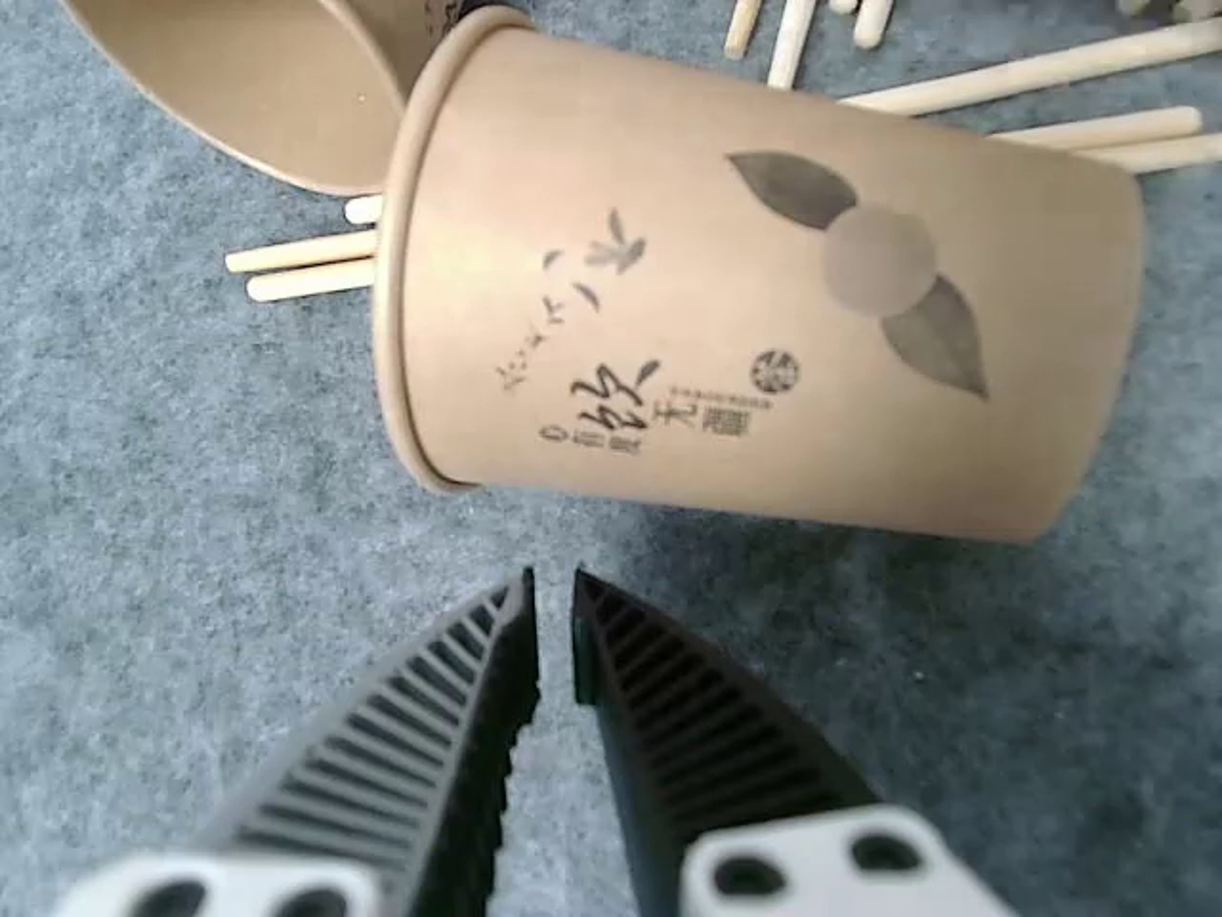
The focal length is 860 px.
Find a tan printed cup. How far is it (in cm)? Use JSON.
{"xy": [764, 308], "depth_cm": 9.1}
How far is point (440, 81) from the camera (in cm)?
9.5
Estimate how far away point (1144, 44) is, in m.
0.145
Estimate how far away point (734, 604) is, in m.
0.144
